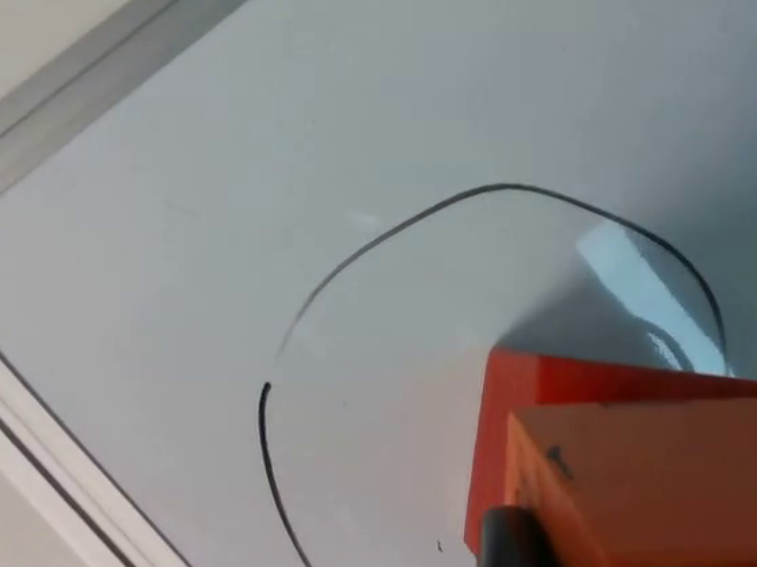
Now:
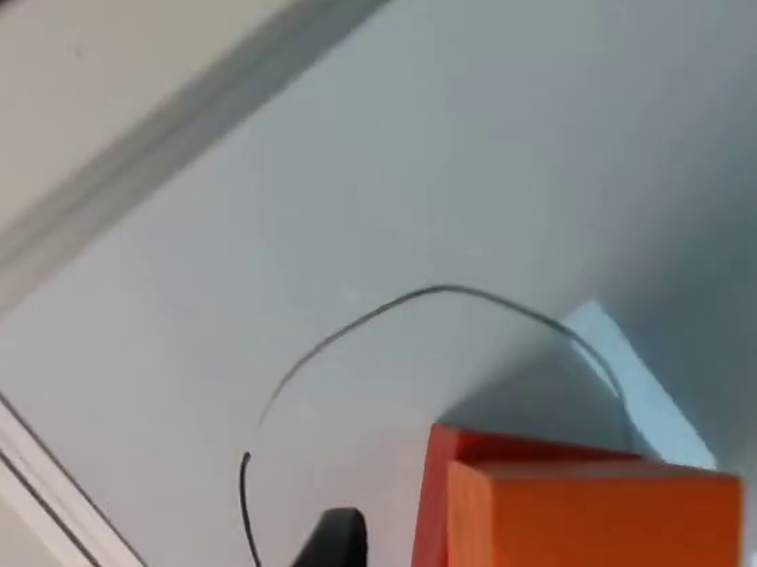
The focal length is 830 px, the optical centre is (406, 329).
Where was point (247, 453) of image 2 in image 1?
[267, 384]
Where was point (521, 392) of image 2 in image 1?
[594, 310]
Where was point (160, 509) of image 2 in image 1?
[165, 454]
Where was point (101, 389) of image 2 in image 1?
[87, 312]
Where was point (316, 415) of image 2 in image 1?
[349, 341]
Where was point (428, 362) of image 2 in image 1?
[482, 276]
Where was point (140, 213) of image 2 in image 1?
[125, 92]
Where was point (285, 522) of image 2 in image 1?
[314, 468]
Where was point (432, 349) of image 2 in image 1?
[486, 259]
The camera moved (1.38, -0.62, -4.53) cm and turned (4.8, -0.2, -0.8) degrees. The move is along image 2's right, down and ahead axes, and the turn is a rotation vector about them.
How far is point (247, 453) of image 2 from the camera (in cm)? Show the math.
Match in image 1: (267, 384)
Lens distortion: small
Without the rotation = (267, 384) rotated by (-4.8, 0.2, 0.8) degrees = (267, 452)
Shift in x = 267 - 247 = 20 px
Pixels from centre = 267 - 406 = -139 px
Depth = (focal length · move right - pixels from centre · move ahead) / shift = (830 · 1.38 - (-139) · (-4.53)) / 20 = (1145.4 - 629.67) / 20 = 515.73 / 20 = 25.8 cm
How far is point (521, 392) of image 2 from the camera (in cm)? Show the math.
Match in image 1: (594, 310)
Lens distortion: small
Without the rotation = (594, 310) rotated by (-4.8, 0.2, 0.8) degrees = (597, 382)
Shift in x = 597 - 521 = 76 px
Pixels from centre = 597 - 406 = 191 px
Depth = (focal length · move right - pixels from centre · move ahead) / shift = (830 · 1.38 - 191 · (-4.53)) / 76 = (1145.4 - (-865.23)) / 76 = 2010.63 / 76 = 26.5 cm
